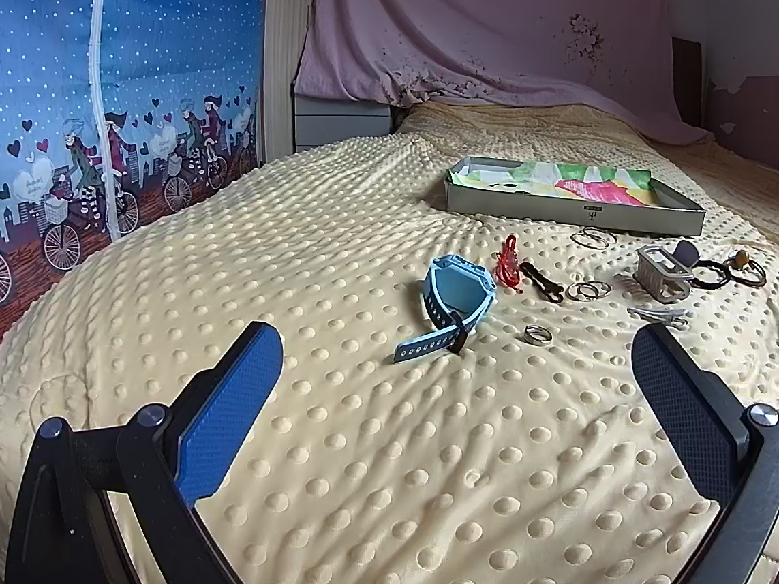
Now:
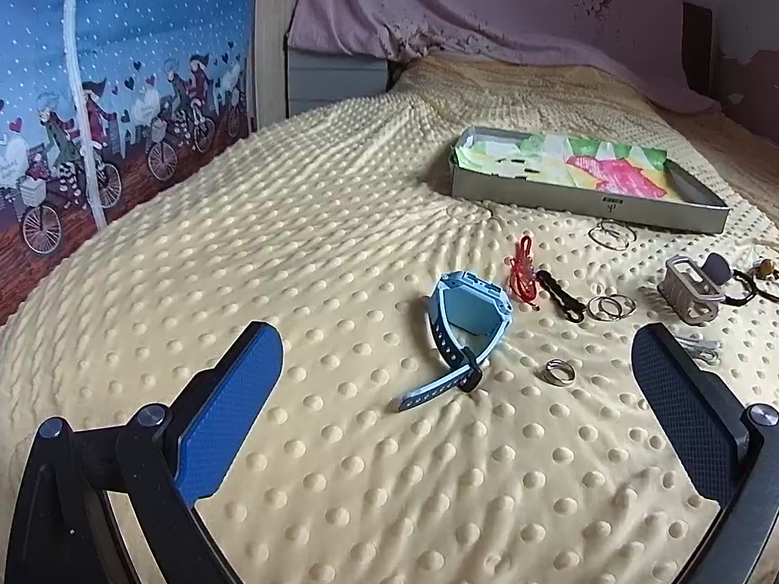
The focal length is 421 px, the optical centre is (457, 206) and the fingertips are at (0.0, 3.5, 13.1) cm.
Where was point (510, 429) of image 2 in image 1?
[492, 375]
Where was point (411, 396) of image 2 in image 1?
[404, 345]
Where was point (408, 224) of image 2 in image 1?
[407, 230]
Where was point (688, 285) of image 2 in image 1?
[658, 268]
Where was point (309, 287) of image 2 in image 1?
[319, 271]
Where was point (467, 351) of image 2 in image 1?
[454, 315]
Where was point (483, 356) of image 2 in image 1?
[469, 320]
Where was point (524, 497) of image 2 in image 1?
[502, 426]
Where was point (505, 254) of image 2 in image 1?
[492, 250]
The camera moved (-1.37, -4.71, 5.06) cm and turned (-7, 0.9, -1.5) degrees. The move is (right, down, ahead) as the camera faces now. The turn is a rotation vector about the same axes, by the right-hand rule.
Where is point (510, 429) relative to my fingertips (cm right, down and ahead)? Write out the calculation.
In image 1: (492, 375)
Lens distortion: too large to triangulate
Depth by eye ≈ 20.4 cm
Right of the camera ≈ 2.9 cm
Down from the camera ≈ 12.1 cm
Offset = (right, down, depth) - fingertips = (2.9, 12.1, 20.4) - (0.0, 3.5, 13.1) = (2.9, 8.6, 7.3) cm
Would the fingertips close on that exact spot? no
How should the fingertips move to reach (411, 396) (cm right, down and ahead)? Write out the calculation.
In image 1: (404, 345)
Lens distortion: too large to triangulate
Depth by eye ≈ 20.7 cm
Right of the camera ≈ -2.5 cm
Down from the camera ≈ 10.1 cm
Offset = (right, down, depth) - fingertips = (-2.5, 10.1, 20.7) - (0.0, 3.5, 13.1) = (-2.5, 6.6, 7.6) cm
Would the fingertips close on that exact spot? no
